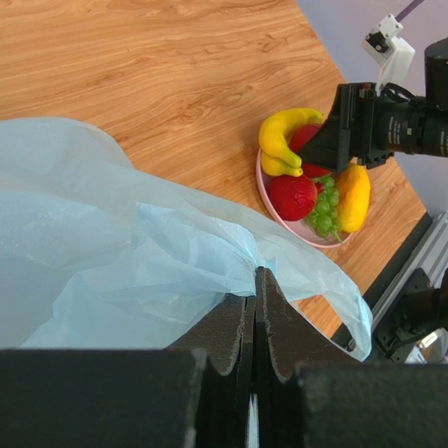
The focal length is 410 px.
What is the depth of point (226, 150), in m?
0.564
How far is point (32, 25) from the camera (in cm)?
45.3
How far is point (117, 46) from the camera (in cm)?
51.3
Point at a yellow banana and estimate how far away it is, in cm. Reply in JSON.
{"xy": [275, 167], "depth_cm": 52.8}
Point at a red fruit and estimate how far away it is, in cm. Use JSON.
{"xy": [292, 190], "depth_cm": 52.4}
